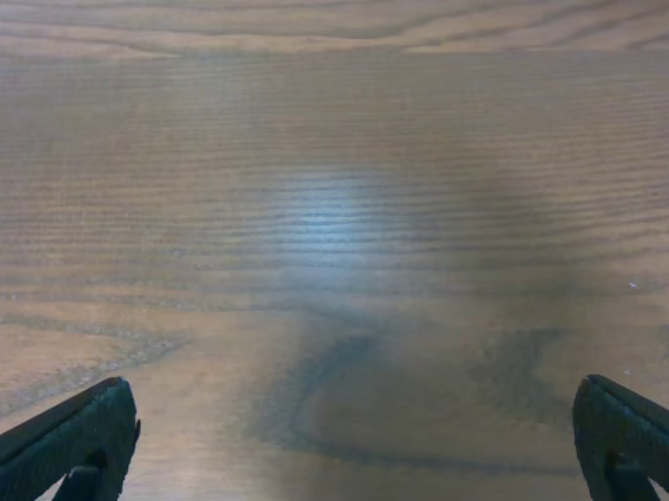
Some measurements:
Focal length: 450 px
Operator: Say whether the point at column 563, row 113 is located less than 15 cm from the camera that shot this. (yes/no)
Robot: no
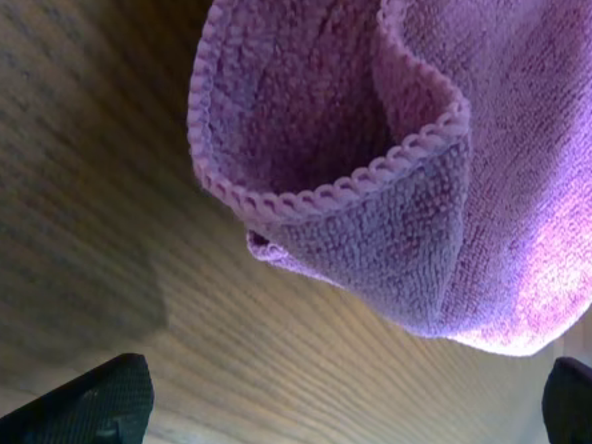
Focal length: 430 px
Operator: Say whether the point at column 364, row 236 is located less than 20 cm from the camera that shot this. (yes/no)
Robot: yes
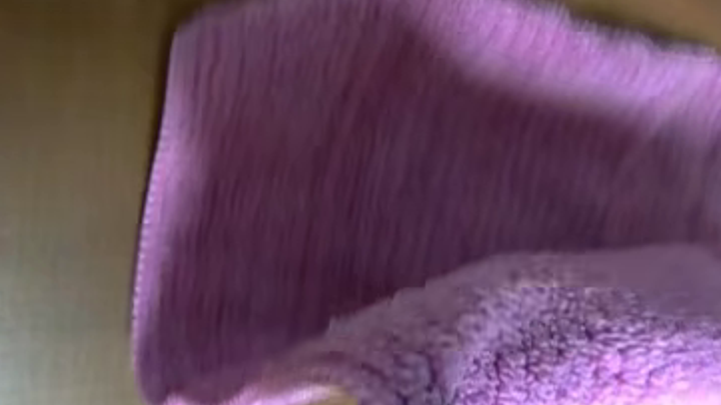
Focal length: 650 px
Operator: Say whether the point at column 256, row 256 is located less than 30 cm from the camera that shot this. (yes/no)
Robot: yes
